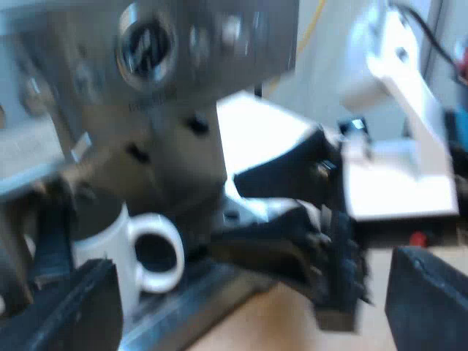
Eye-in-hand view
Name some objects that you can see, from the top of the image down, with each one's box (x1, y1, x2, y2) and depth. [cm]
silver espresso machine: [0, 0, 299, 350], 28.3 cm
white mug: [71, 191, 184, 316], 34.9 cm

